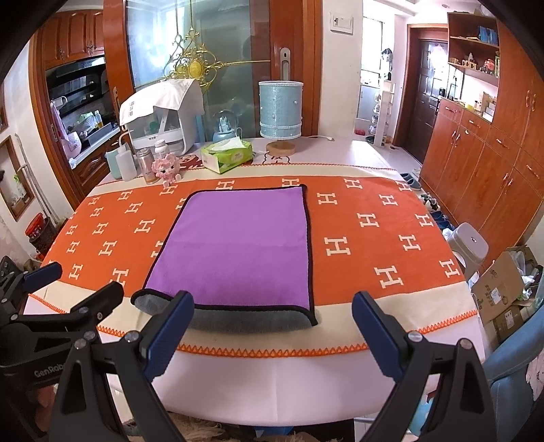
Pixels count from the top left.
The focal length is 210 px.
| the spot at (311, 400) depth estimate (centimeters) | 20.2 |
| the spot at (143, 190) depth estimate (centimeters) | 54.8 |
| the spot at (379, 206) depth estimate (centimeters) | 46.5 |
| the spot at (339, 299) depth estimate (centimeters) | 30.6 |
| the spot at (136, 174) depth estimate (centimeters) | 62.5 |
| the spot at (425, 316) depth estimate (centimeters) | 26.4 |
